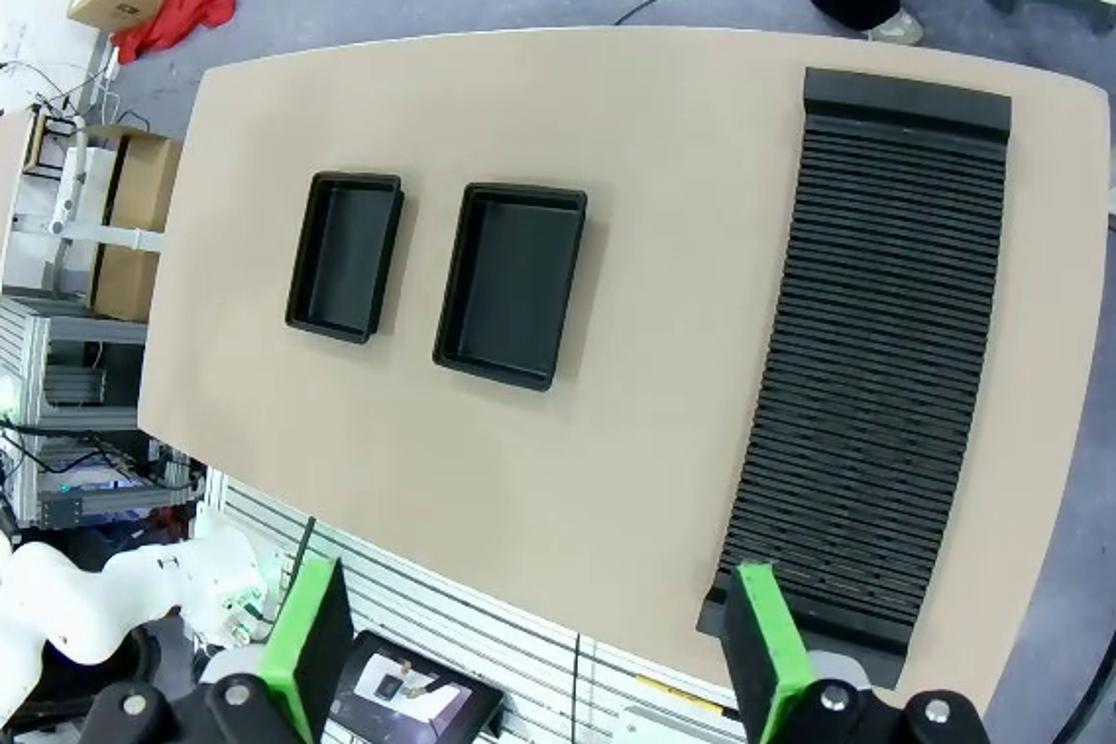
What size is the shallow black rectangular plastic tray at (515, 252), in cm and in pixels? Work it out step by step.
Actual size ≈ 19.0 cm
Edges: (491, 377), (527, 186)
Apparent size = sqrt((527 - 491)^2 + (377 - 186)^2) = 194 px
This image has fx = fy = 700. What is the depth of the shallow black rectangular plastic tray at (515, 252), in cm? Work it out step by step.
Depth = focal length * actual size / apparent size = 700 * 19.0 / 194 = 68.6 cm
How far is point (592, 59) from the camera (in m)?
0.658
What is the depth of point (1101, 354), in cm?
107.7
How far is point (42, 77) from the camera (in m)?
2.653
